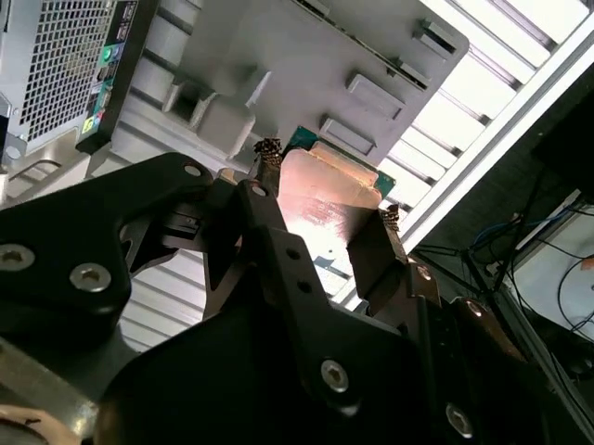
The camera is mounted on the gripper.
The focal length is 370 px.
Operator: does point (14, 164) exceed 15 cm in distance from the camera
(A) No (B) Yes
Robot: (B) Yes
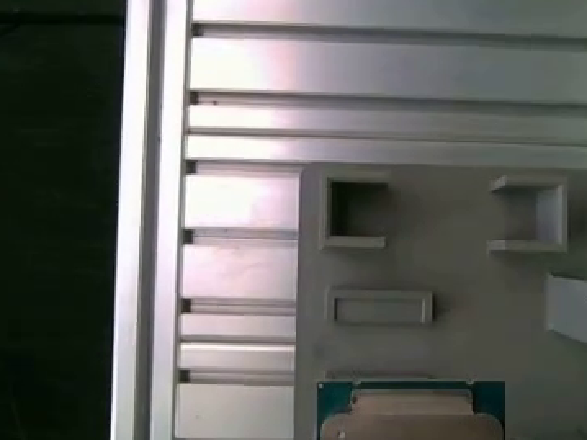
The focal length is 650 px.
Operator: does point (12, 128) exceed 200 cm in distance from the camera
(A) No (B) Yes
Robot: (A) No
